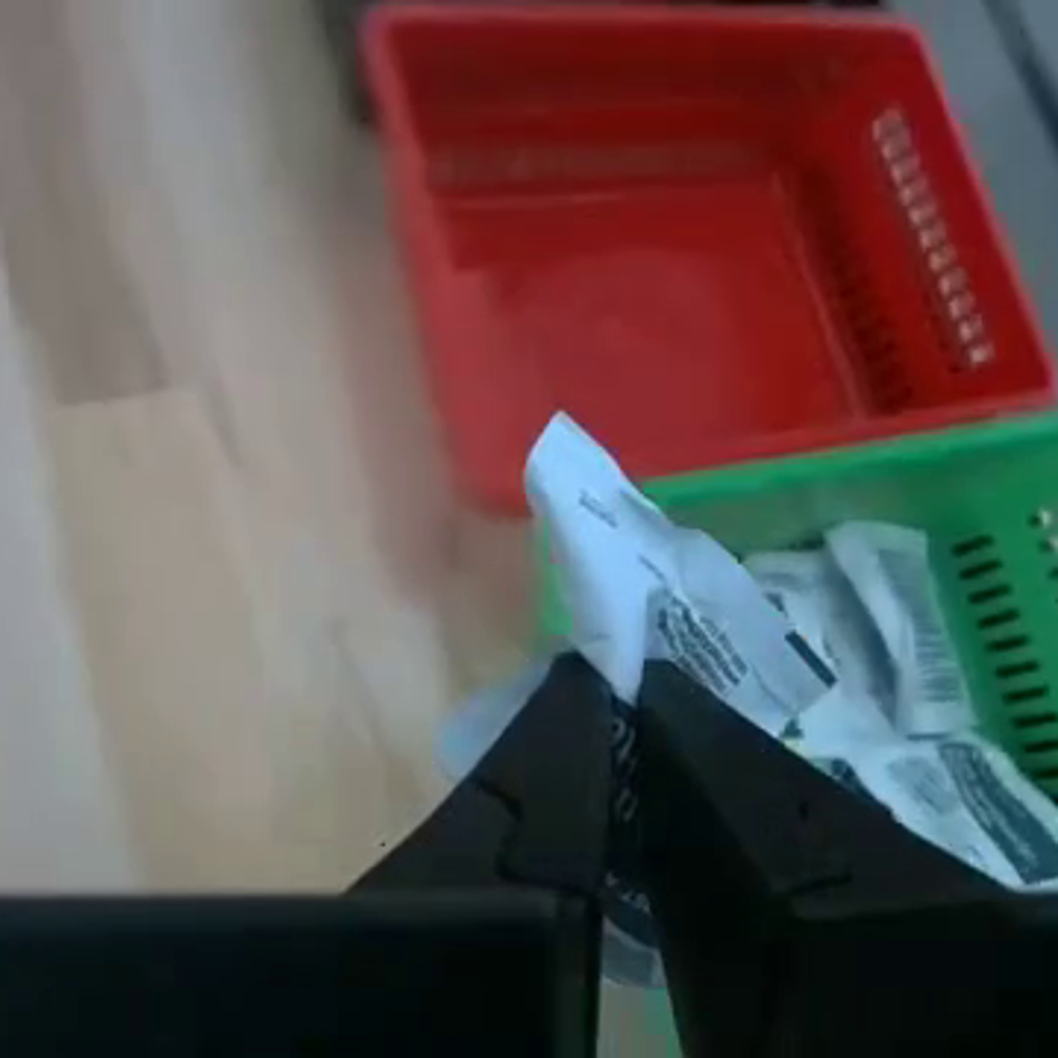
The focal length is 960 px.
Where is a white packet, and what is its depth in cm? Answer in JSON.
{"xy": [883, 553], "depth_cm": 24.3}
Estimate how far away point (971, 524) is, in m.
0.259
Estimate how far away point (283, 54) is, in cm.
25.9
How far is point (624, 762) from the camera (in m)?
0.093
